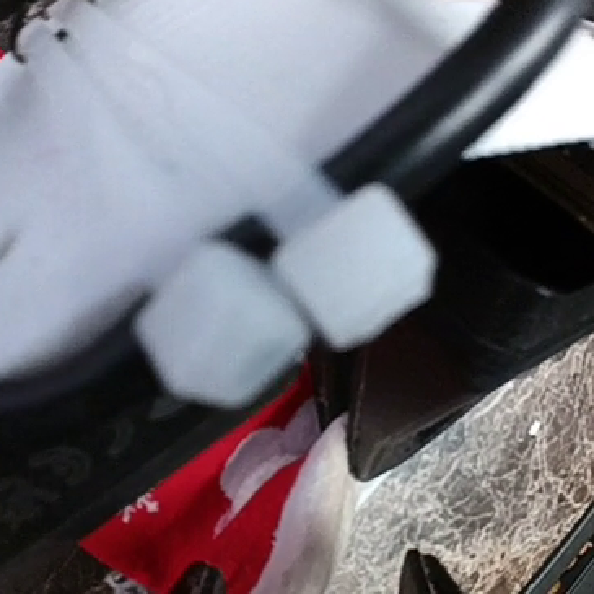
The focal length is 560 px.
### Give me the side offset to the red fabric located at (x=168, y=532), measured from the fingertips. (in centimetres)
The left-right offset of the red fabric located at (x=168, y=532) with respect to the end effector is 3.3 cm left.

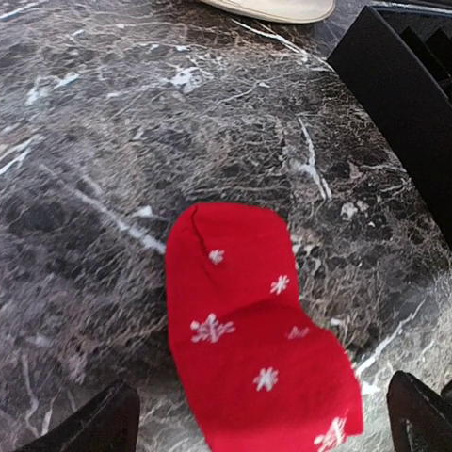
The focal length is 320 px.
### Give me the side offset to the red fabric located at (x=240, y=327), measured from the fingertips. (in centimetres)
The left-right offset of the red fabric located at (x=240, y=327) with respect to the end effector is 1.1 cm left.

